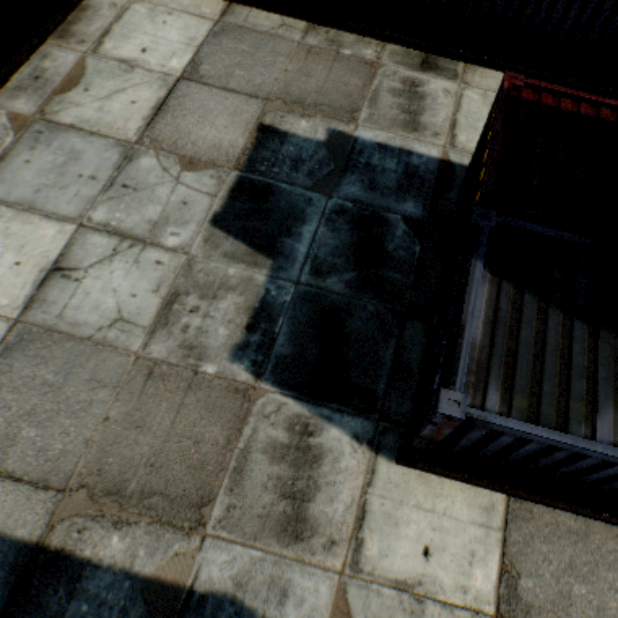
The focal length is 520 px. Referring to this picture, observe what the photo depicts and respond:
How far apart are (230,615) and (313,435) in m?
2.40

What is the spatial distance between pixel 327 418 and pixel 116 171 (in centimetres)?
607

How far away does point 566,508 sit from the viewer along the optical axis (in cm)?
723

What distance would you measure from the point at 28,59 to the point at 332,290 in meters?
8.25

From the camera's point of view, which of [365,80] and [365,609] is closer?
[365,609]

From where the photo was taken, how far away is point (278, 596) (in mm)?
7159

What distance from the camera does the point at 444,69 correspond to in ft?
37.4

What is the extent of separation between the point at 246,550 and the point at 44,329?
457cm

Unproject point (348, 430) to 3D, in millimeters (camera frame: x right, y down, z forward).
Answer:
(656, 1789, 8005)

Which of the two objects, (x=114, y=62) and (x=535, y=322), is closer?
(x=535, y=322)

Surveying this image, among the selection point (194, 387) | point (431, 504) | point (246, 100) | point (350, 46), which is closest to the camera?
point (431, 504)

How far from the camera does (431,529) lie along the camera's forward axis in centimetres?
741

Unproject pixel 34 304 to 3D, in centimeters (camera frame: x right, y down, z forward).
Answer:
(-425, -12, 896)

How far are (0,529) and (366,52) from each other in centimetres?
1100

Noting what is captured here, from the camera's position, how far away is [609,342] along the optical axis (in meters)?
5.43

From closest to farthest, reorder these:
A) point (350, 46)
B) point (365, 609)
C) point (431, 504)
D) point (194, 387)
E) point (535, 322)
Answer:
point (535, 322) → point (365, 609) → point (431, 504) → point (194, 387) → point (350, 46)

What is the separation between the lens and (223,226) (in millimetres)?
9569

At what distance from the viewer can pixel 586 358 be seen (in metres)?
5.37

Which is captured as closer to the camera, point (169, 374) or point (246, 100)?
point (169, 374)

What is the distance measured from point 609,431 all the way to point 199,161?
8.35m

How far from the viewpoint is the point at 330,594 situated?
7138 millimetres

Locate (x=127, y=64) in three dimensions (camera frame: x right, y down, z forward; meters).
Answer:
(-3.80, -5.28, 11.34)

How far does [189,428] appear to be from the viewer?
26.5ft
